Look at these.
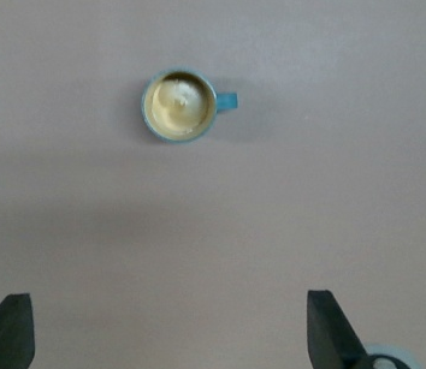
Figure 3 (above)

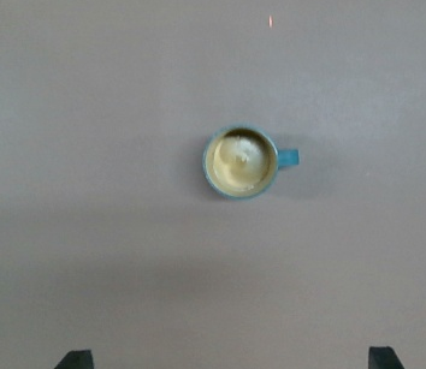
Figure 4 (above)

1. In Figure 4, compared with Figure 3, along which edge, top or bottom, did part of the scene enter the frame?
top
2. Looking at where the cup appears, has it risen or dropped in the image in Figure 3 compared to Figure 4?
risen
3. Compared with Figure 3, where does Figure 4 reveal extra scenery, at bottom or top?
top
